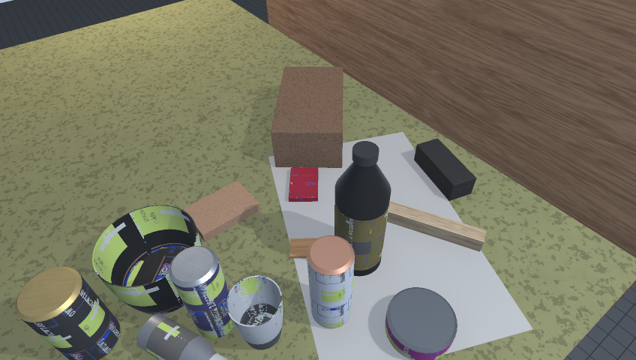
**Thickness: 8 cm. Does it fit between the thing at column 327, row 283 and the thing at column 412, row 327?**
no

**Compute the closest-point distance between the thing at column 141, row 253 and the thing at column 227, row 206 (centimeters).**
2 cm

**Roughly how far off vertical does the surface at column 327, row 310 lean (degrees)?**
0 deg

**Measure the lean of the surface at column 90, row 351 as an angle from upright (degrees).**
0 deg

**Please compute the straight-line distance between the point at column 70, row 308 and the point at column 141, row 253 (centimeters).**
17 cm

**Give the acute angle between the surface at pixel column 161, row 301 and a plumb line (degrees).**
7 deg

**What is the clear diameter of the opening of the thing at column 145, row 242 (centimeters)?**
13 cm

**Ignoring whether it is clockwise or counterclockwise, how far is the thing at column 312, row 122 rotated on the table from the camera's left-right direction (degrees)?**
87 deg

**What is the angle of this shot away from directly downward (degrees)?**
45 deg

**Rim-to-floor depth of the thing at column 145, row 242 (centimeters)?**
8 cm

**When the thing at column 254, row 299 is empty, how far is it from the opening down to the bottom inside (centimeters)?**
8 cm

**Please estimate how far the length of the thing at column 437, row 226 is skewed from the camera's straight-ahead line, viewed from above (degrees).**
64 deg

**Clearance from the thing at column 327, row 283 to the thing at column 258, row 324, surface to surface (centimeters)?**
3 cm

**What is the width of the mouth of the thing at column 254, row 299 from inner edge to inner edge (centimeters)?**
6 cm

